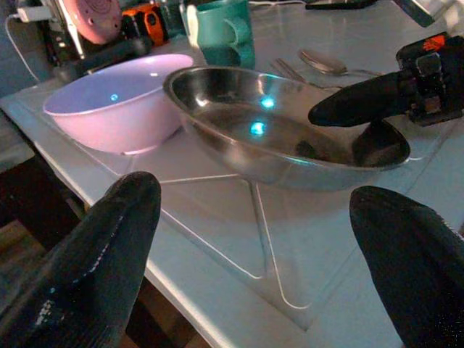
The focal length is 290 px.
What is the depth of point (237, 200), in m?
0.20
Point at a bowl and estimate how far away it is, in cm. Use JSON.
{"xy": [245, 115], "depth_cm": 24.6}
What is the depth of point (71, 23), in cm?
60.0
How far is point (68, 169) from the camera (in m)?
0.29
